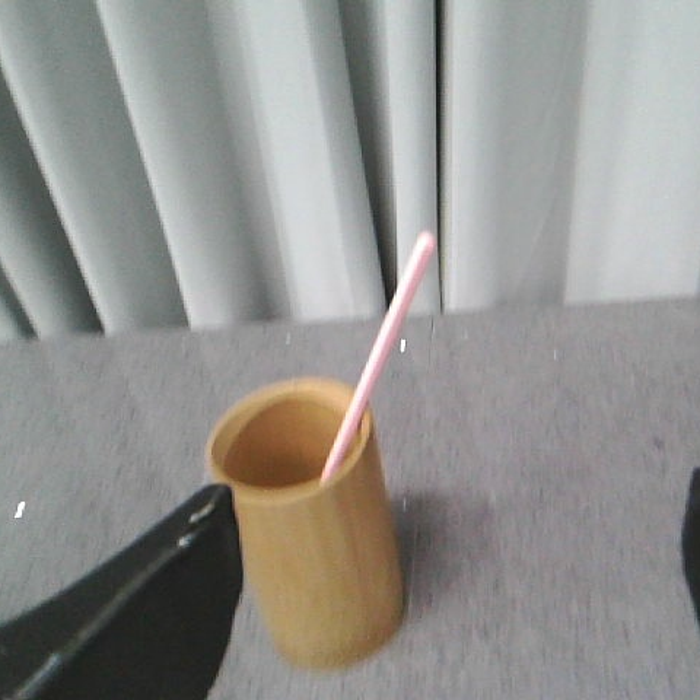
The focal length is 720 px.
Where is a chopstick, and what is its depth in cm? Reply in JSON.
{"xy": [376, 360], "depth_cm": 34.0}
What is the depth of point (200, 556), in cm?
9.5
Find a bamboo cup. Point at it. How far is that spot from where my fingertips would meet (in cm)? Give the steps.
Where the fingertips would meet: pixel (474, 530), depth ≈ 11.7 cm
Bamboo cup: pixel (304, 527), depth ≈ 31.5 cm
Forward = object depth - fingertip depth = 31.5 - 11.7 = 19.8 cm
Right of the fingertips ≈ -7.0 cm
Down from the fingertips ≈ 5.3 cm
Straight-line distance = √(forward² + right² + down²) = √(19.8² + (-7.0)² + 5.3²) = 21.7 cm
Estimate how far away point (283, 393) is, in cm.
36.9
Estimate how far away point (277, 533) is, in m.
0.315
